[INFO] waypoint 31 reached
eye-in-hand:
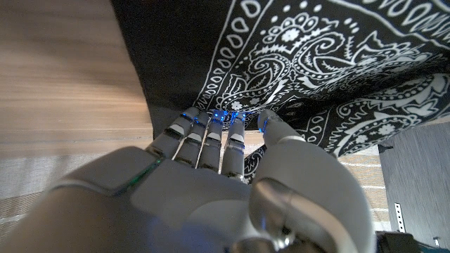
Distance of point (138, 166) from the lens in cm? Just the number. 6.5
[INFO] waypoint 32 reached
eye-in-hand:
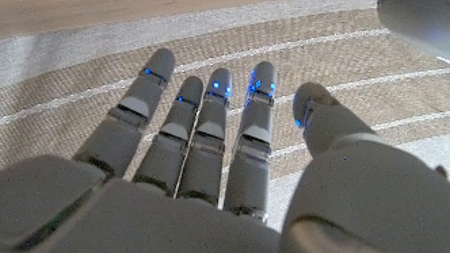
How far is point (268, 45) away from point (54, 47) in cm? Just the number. 42.8
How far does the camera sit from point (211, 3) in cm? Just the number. 57.5
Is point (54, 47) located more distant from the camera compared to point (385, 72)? No.
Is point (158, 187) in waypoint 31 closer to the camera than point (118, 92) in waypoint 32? Yes.
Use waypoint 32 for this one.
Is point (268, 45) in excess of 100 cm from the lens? No.
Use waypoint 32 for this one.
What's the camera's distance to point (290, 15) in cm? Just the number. 66.8
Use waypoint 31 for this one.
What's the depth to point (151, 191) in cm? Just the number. 5.9
